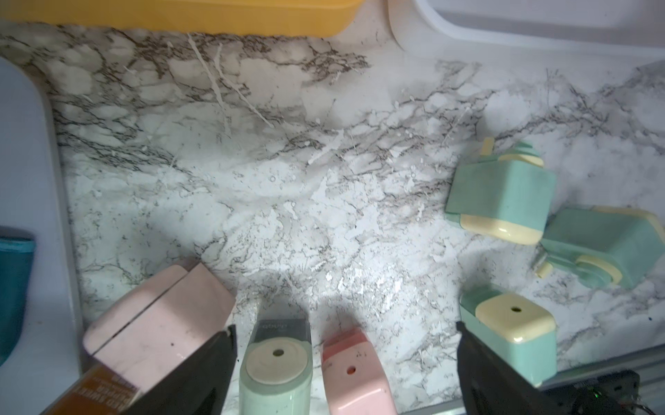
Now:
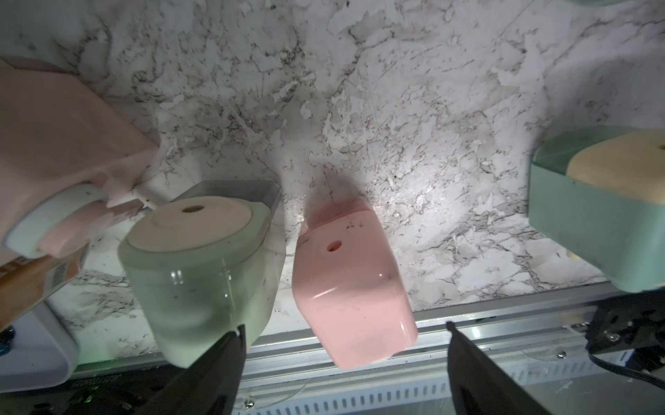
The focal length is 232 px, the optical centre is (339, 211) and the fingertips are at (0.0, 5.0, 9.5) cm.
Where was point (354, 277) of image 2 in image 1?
[366, 393]
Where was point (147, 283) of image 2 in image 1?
[263, 404]
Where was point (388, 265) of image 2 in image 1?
[384, 384]
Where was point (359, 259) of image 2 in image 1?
[367, 381]
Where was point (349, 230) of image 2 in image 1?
[359, 358]
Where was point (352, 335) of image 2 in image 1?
out of view
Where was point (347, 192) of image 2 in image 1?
[350, 323]
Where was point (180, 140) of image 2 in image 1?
[249, 294]
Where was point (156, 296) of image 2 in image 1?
[265, 411]
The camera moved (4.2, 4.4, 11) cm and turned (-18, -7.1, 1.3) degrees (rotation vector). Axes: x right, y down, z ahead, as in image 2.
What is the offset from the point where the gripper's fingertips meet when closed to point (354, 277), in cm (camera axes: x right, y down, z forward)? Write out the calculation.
In image 1: (366, 393)
Lens distortion: small
With the camera's turn undone = (366, 393) rotated by (18, 7.1, -1.3) degrees = (392, 297)
Shift in x = 392 - 354 = 38 px
Pixels from centre = 392 - 339 = 53 px
Depth = (focal length · move right - pixels from centre · move ahead) / shift = (232 · 4.2 - 53 · 11) / 38 = (974.4 - 583) / 38 = 391.4 / 38 = 10.3 cm
Right of the camera = (x - centre x) · depth / focal length = (354 - 339) · 10.3 / 232 = 0.7 cm
Down from the camera = (y - centre y) · depth / focal length = (277 - 211) · 10.3 / 232 = 2.9 cm
Offset = (right, down, depth) - fingertips = (0.7, 2.9, 10.3) - (0.0, 5.0, 9.5) = (0.7, -2.1, 0.8) cm
Between the fingers? no
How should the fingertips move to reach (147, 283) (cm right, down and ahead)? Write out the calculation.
In image 1: (263, 404)
Lens distortion: small
With the camera's turn undone = (263, 404) rotated by (18, 7.1, -1.3) degrees = (307, 301)
Shift in x = 307 - 147 = 160 px
Pixels from centre = 307 - 339 = -32 px
Depth = (focal length · move right - pixels from centre · move ahead) / shift = (232 · 4.2 - (-32) · 11) / 160 = (974.4 - (-352)) / 160 = 1326.4 / 160 = 8.3 cm
Right of the camera ≈ -6.9 cm
Down from the camera ≈ 2.4 cm
Offset = (right, down, depth) - fingertips = (-6.9, 2.4, 8.3) - (0.0, 5.0, 9.5) = (-6.9, -2.6, -1.2) cm
Between the fingers? no
